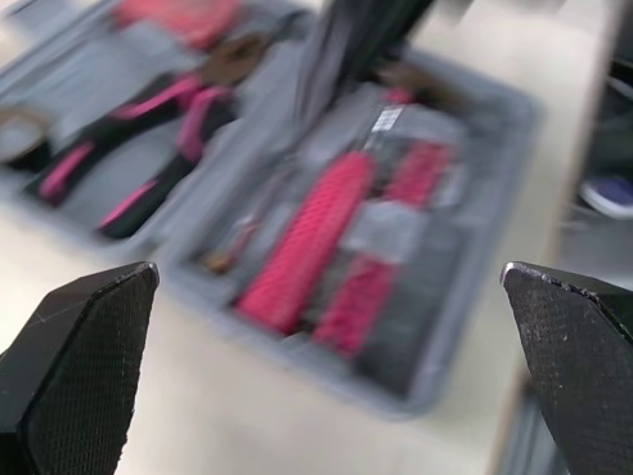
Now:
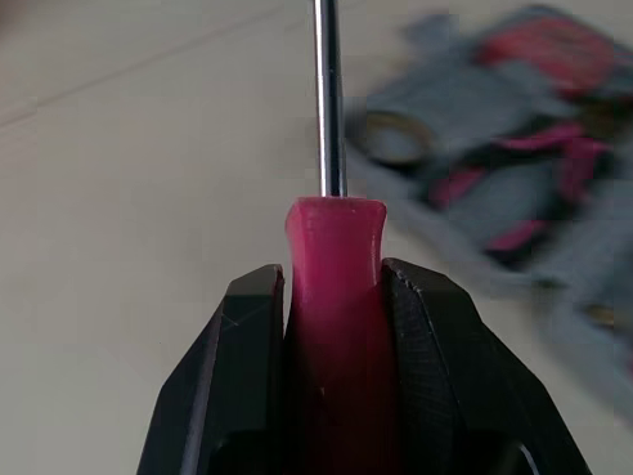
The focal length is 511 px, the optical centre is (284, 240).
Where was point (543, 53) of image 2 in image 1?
[169, 8]
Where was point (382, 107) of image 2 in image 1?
out of view
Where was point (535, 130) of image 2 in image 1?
[156, 91]
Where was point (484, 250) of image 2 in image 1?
[96, 229]
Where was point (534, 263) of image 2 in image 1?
[144, 227]
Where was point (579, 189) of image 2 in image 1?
[198, 140]
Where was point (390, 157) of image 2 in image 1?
[8, 155]
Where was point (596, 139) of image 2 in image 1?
[218, 85]
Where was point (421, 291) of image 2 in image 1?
on the gripper
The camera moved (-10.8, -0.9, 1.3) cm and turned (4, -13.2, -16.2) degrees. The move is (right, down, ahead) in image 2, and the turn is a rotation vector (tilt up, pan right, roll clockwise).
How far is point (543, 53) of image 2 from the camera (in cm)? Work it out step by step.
Match in image 1: (169, 8)
Lens distortion: small
Without the rotation = (169, 8) rotated by (-4, 13.2, 16.2) degrees = (350, 46)
Shift in x = 350 - 543 = -193 px
Pixels from centre = 350 - 284 = 66 px
Depth = (focal length * move right - pixels from centre * move ahead) / shift = (511 * (-10.8) - 66 * 1.3) / (-193) = (-5518.8 - 85.8) / (-193) = -5604.6 / (-193) = 29.0 cm
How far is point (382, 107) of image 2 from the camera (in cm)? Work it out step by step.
Match in image 1: out of view, so can't triangulate
Depth by eye: about 25.9 cm
